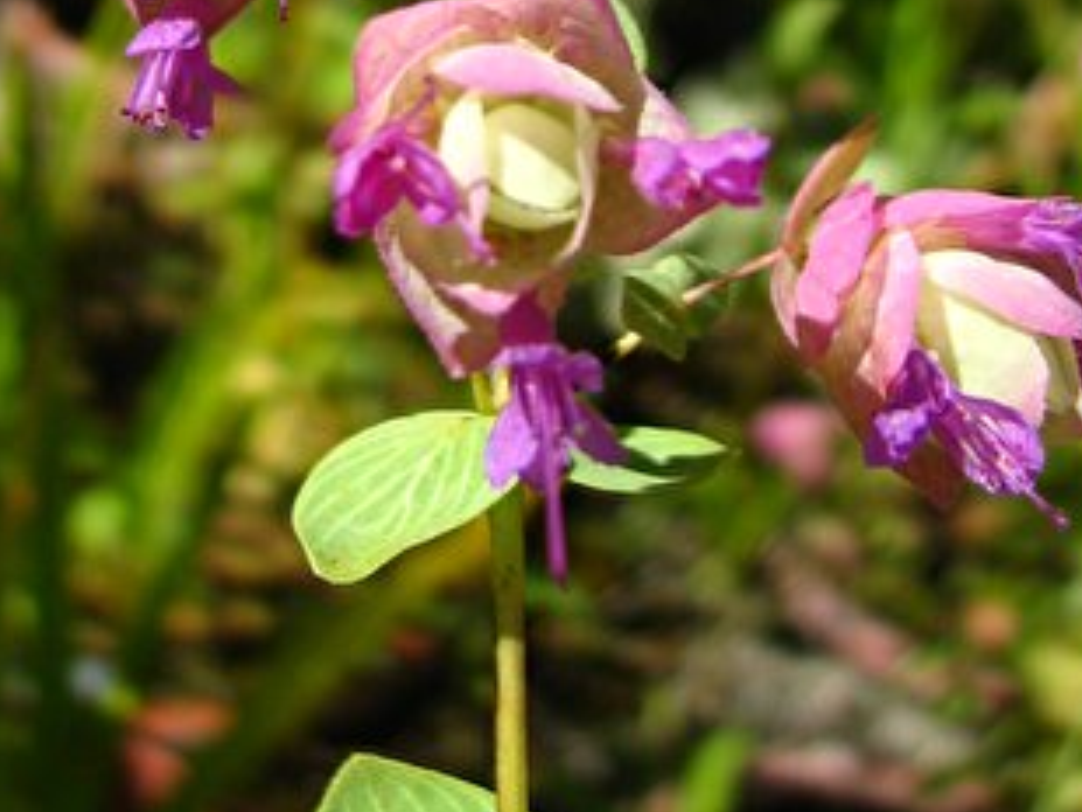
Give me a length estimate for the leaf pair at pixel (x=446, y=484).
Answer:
Around 25 mm, longest side.
